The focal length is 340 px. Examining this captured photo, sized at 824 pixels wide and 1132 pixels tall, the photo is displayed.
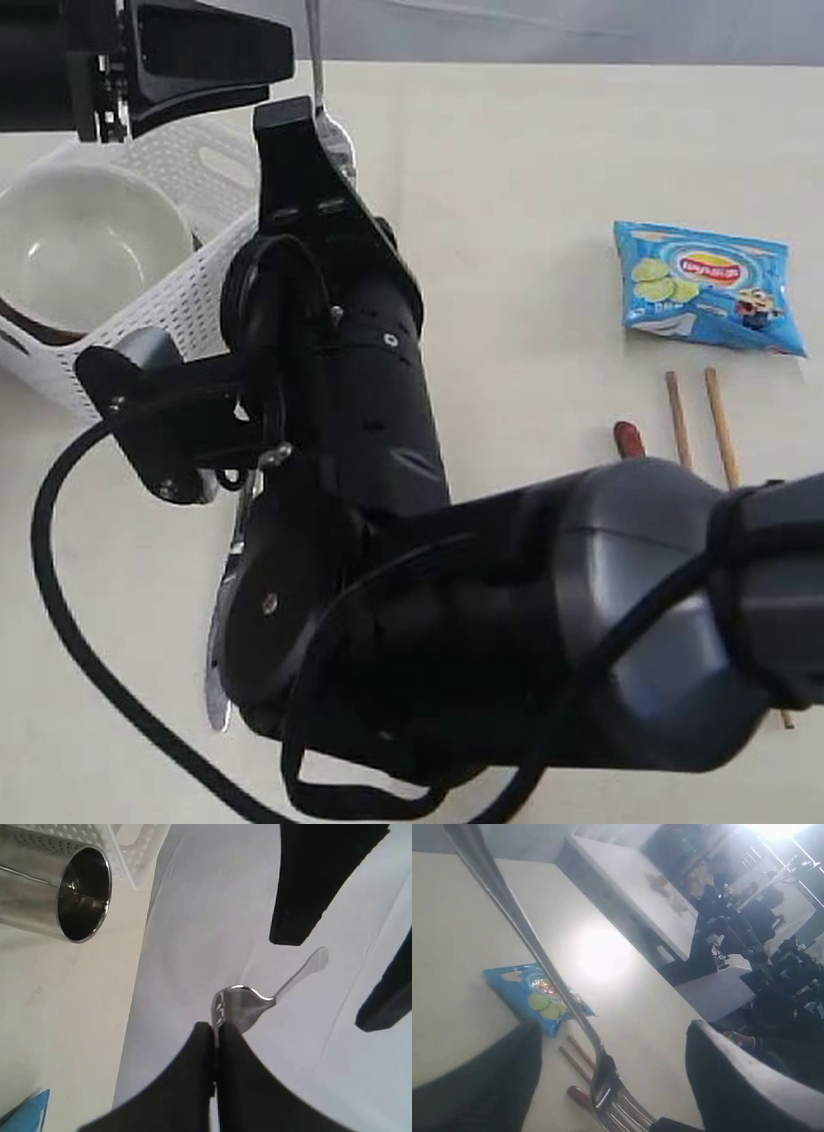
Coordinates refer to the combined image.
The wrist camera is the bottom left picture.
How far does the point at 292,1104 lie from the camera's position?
7.0 cm

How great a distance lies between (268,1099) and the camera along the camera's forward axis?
7.1 centimetres

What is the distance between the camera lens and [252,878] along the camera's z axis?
2.709 ft

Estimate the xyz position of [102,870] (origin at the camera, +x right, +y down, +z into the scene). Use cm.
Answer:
(-7.6, -7.9, 24.5)

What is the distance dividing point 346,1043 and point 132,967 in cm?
50.7

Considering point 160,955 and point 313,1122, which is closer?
point 313,1122

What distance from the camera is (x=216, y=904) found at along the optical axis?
0.859 metres

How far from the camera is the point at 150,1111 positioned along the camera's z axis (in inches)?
2.54

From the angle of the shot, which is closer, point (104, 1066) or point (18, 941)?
point (18, 941)

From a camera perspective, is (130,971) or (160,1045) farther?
(160,1045)

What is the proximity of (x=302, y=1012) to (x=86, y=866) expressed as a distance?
667 millimetres

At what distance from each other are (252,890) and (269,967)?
19.6 centimetres

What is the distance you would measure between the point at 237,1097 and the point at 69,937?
0.625 feet

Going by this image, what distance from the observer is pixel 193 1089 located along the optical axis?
0.075m

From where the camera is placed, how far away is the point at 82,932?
0.247 meters

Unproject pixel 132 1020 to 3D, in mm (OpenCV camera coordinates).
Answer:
(-208, 118, 967)

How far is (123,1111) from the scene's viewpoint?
64 mm
